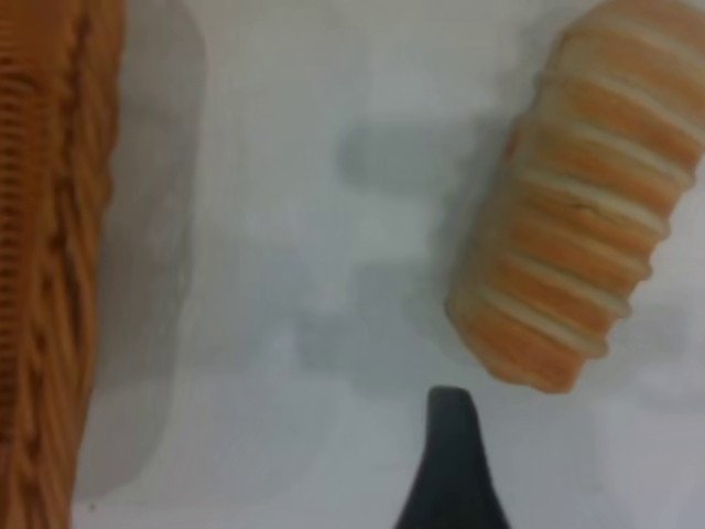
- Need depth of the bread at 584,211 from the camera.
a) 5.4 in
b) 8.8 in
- b
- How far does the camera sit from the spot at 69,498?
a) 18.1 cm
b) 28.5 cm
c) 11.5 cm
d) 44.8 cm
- a
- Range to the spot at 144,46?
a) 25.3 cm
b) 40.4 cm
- a
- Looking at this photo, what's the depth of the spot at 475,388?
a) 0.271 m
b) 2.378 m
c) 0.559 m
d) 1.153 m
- a
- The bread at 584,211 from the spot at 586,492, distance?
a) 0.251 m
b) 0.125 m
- b
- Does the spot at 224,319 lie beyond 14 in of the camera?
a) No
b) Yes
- a
